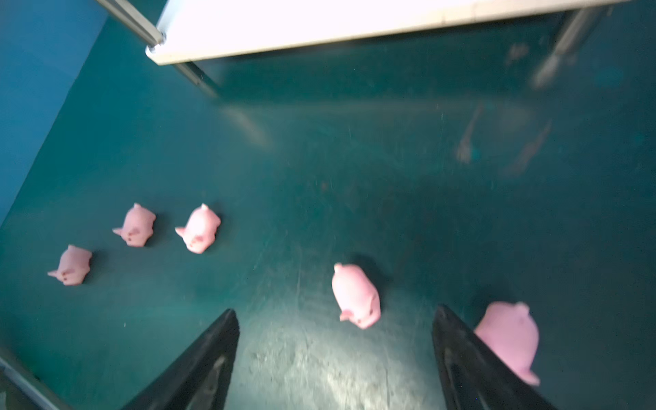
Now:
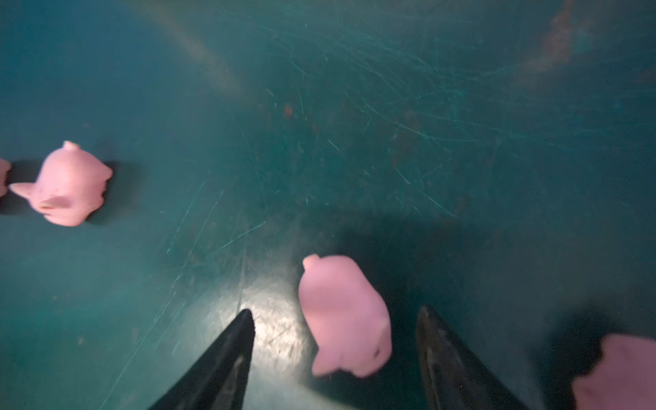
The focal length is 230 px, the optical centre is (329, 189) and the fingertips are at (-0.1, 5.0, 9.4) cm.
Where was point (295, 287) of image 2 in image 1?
[328, 284]
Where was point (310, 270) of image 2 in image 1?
[337, 272]
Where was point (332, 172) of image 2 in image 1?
[348, 221]
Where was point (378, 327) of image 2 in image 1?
[370, 299]
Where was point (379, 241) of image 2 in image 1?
[374, 259]
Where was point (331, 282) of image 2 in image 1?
[347, 276]
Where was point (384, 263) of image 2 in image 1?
[378, 271]
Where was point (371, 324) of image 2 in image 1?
[367, 297]
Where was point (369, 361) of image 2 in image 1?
[367, 317]
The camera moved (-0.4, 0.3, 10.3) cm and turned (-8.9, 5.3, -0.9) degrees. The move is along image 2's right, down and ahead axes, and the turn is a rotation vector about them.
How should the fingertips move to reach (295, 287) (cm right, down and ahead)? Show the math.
In image 1: (328, 284)
Lens distortion: small
Without the rotation = (328, 284) rotated by (8.9, -5.3, 0.9) degrees = (306, 245)
Disparity in y = 245 - 287 = -42 px
Pixels from centre = 245 - 189 = 56 px
Depth = (focal length · move down - pixels from centre · move ahead) / disparity = (230 · 0.3 - 56 · 10.3) / (-42) = (69 - 576.8) / (-42) = -507.8 / (-42) = 12.1 cm
Right of the camera ≈ -1.8 cm
Down from the camera ≈ 4.8 cm
From the fingertips = (right, down, depth) - fingertips = (-1.8, 4.8, 12.1) - (-0.1, 5.0, 9.4) = (-1.7, -0.2, 2.7) cm
Is that point where the fingertips would close? no
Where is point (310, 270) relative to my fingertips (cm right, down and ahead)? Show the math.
In image 1: (337, 272)
Lens distortion: small, but non-square pixels can throw off triangulation
Estimated depth ≈ 9.9 cm
Right of the camera ≈ -0.8 cm
Down from the camera ≈ 3.3 cm
From the fingertips = (right, down, depth) - fingertips = (-0.8, 3.3, 9.9) - (-0.1, 5.0, 9.4) = (-0.7, -1.7, 0.5) cm
Is that point where the fingertips would close? maybe
